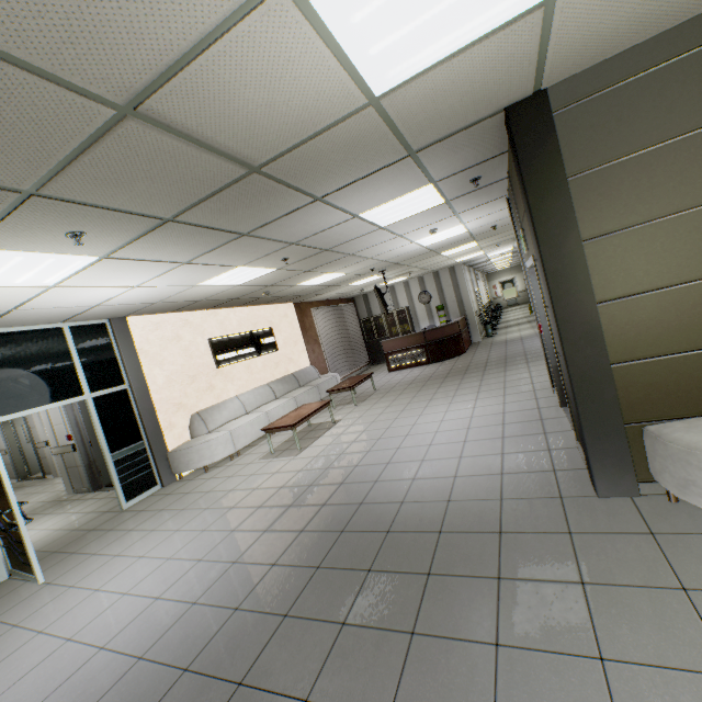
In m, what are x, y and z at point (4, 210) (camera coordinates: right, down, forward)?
(-2.29, -0.93, 2.32)

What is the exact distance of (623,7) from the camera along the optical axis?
2.01 m

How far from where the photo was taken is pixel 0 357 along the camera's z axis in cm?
502

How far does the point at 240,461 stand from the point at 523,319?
16.0m

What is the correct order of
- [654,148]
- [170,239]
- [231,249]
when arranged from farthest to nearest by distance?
1. [231,249]
2. [170,239]
3. [654,148]

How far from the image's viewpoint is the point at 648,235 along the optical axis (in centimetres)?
258

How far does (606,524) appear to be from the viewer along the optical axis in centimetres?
265

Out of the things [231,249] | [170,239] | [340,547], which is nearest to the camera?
[340,547]

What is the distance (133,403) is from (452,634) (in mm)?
6433

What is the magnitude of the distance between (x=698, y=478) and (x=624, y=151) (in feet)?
7.59

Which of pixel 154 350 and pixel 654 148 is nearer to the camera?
pixel 654 148

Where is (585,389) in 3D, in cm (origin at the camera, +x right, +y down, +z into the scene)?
(192, 32, 288)

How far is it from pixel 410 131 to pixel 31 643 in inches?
215

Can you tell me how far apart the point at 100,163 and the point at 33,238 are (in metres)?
1.22

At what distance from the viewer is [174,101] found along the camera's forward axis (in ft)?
5.86

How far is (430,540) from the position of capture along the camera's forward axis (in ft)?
9.94

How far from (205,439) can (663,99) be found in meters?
7.50

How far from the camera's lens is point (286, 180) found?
9.75ft

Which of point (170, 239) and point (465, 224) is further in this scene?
point (465, 224)

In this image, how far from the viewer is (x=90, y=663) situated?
270cm

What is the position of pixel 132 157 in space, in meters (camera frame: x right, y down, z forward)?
(-1.32, -1.17, 2.12)

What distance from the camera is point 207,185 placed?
270cm

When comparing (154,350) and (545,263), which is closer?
(545,263)
